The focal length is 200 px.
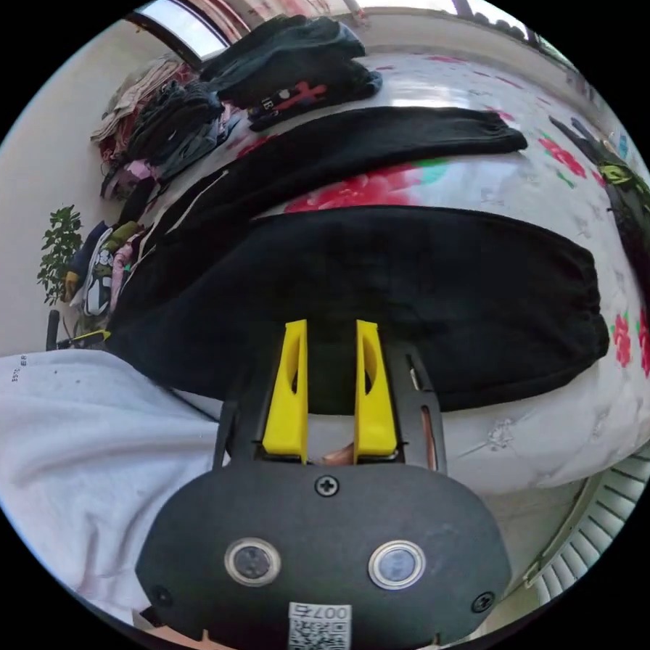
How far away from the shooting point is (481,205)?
19.4 centimetres

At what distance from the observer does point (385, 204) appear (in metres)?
0.23

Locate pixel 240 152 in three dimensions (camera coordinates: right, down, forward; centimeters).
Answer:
(-24.4, -51.0, 43.9)

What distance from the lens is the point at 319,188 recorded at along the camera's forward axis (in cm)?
28.2

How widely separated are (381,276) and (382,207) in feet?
0.31

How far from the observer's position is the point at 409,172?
0.24 meters

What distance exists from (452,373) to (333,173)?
32.0 cm

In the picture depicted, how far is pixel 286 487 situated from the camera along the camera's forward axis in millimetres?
43

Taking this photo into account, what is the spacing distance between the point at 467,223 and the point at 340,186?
189mm

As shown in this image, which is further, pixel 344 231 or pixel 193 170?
pixel 193 170

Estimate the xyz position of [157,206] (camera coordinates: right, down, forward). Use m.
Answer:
(-0.690, -0.497, 0.580)

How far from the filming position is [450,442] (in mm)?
162

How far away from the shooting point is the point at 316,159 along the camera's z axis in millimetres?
280

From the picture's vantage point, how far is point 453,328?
0.18 meters

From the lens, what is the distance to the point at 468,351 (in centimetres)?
17.1

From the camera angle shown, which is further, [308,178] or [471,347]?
[308,178]

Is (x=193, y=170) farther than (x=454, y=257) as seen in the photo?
Yes

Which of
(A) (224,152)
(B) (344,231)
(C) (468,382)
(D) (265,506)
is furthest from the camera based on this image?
(A) (224,152)

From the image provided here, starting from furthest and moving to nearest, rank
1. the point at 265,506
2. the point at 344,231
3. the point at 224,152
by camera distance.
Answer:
the point at 224,152 > the point at 344,231 > the point at 265,506

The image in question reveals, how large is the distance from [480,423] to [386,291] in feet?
0.56

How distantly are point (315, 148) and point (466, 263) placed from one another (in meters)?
0.31

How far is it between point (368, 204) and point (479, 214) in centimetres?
14.3

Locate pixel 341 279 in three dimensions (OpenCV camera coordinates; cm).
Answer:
(1.8, -5.0, 21.9)
